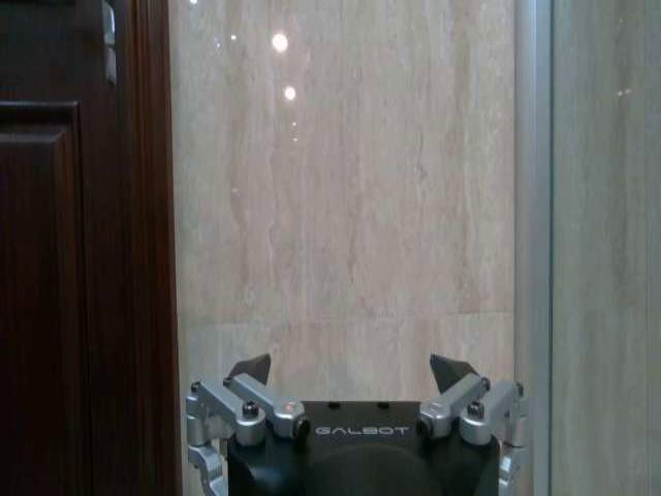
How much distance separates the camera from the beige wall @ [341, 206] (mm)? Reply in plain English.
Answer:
I'd say 496 mm.
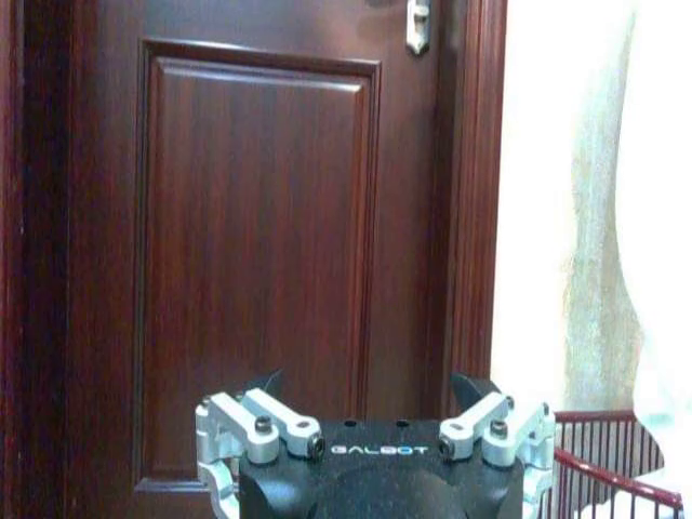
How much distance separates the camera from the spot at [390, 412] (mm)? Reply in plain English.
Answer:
I'd say 700 mm.
